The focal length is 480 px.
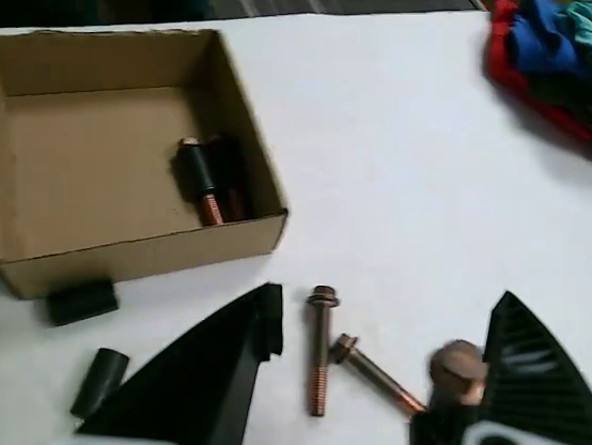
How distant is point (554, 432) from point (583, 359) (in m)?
0.301

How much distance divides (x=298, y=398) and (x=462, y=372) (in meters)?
0.154

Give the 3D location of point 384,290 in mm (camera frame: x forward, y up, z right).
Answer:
(322, -45, 59)

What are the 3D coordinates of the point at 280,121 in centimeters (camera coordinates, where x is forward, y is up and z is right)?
(37.8, 7.9, -1.2)

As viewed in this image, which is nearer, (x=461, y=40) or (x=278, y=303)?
(x=278, y=303)

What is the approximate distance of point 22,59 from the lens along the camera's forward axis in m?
0.312

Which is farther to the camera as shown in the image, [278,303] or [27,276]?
[27,276]

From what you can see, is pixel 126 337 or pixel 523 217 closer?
pixel 126 337

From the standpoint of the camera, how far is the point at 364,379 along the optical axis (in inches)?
11.39

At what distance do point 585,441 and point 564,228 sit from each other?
354 mm

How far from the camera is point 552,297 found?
0.348 meters

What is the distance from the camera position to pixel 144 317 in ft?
0.924

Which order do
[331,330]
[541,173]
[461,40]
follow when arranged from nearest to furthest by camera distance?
[331,330]
[541,173]
[461,40]

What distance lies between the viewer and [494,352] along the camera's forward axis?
97 mm

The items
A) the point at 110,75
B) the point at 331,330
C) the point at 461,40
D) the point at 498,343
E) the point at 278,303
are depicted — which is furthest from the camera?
the point at 461,40

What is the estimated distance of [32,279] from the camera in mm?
254

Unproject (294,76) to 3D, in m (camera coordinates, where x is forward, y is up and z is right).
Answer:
(0.406, 0.123, -0.001)

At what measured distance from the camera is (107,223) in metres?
0.304

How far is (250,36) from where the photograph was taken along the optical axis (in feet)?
1.373

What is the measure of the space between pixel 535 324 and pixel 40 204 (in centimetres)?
28.9

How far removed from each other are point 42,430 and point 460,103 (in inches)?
15.51

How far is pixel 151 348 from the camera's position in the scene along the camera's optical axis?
274 mm
